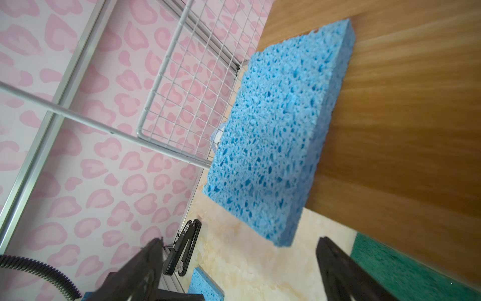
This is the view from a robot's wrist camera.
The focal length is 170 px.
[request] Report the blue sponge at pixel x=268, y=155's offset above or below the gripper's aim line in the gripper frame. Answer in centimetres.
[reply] You'd move 4.0cm up.
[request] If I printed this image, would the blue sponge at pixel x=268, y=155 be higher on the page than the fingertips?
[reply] Yes.
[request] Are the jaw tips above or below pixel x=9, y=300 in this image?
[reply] In the image, the jaw tips are above pixel x=9, y=300.
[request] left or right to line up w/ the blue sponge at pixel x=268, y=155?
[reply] I'm going with right.
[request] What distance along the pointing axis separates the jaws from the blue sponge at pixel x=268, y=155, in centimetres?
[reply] 2.8cm from the fingertips.
